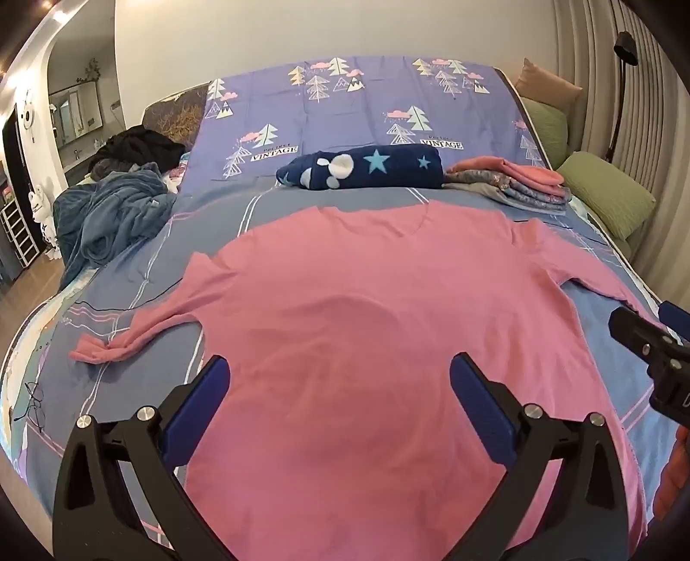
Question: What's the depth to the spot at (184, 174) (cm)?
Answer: Maybe 84.8 centimeters.

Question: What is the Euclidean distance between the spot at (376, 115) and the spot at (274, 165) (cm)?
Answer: Close to 43.6 centimeters.

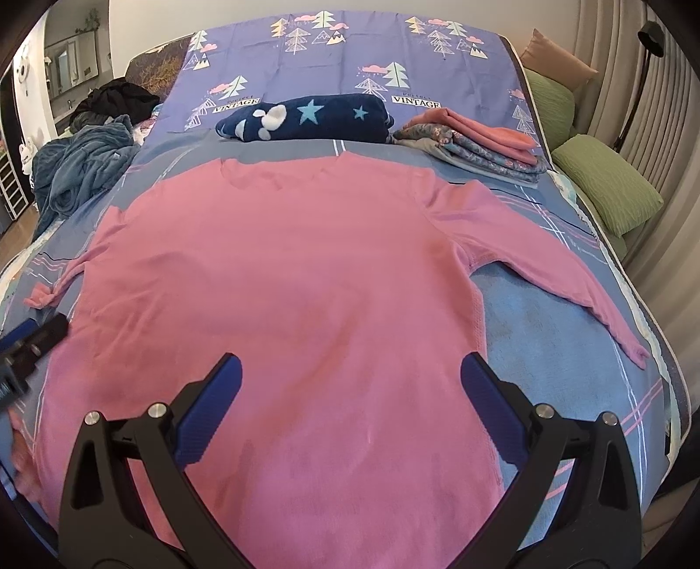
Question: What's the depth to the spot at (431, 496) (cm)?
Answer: Maybe 10.8 centimeters.

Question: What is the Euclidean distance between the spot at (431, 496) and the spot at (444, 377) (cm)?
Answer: Close to 7.8 centimeters.

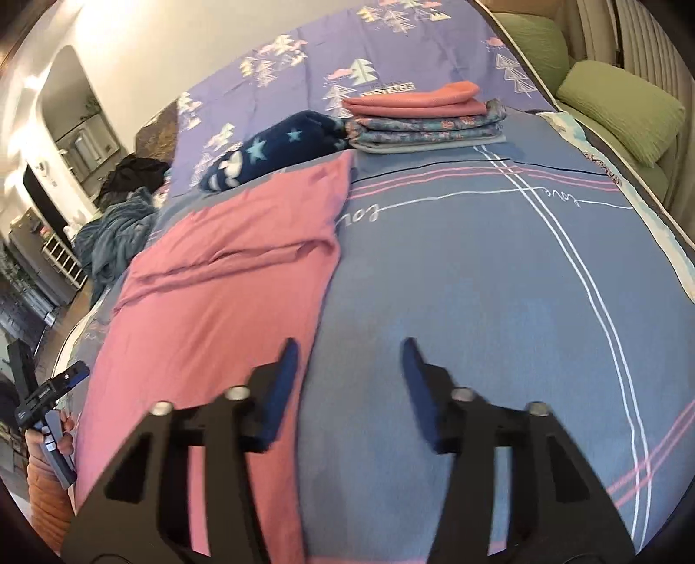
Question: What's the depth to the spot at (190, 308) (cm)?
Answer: Maybe 24.5 centimeters.

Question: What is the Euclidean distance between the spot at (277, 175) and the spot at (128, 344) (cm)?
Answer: Close to 33.0 centimeters.

